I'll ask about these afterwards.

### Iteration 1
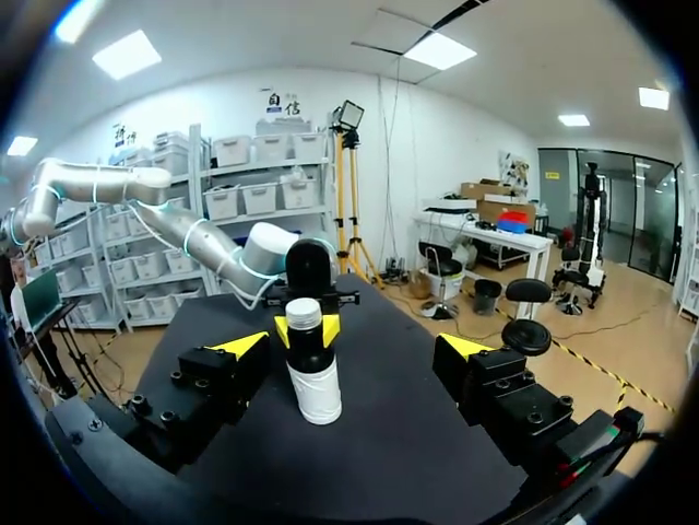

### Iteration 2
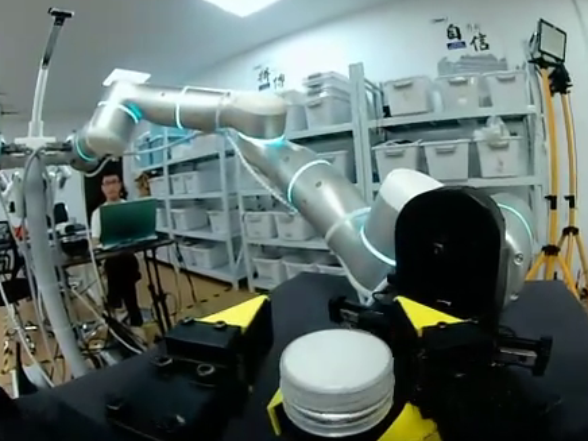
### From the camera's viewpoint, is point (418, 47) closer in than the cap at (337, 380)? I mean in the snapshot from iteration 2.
No.

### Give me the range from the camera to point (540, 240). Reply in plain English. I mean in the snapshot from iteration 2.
Maybe 1.4 m.

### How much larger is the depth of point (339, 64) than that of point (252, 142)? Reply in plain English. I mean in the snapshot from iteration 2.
The gap is 1.8 m.

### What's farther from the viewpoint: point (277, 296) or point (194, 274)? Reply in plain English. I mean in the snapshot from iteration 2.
Point (194, 274) is further away.

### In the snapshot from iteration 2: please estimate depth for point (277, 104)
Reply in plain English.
Its depth is about 0.5 m.

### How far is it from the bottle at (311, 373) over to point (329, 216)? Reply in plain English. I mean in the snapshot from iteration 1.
That's roughly 2.1 m.

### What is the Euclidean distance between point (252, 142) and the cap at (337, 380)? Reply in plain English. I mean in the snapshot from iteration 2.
I'd say 0.5 m.

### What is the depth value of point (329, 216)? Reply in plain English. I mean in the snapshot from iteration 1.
Depth: 2.3 m.

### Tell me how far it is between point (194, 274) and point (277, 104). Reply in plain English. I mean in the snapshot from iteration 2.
About 2.9 m apart.

